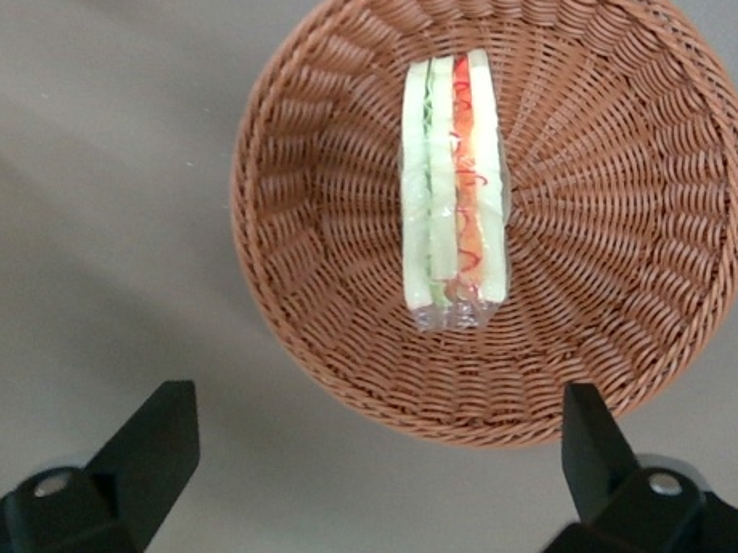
Operator: Estimate how much forward motion is left before the fingertips draw even with the sandwich seen at [458, 201].
Robot: 14.2 cm
Operator: Estimate how much forward motion is left before the fingertips draw even with the basket seen at [636, 201].
Robot: 22.1 cm
Operator: To point the jaws dead-on at the sandwich seen at [458, 201], how much should they move horizontally and vertically in the tool frame?
Robot: 2.6 cm right and 2.5 cm up
Operator: Where does the basket seen at [636, 201] sit, left or right, with respect to the gripper?
Robot: Right
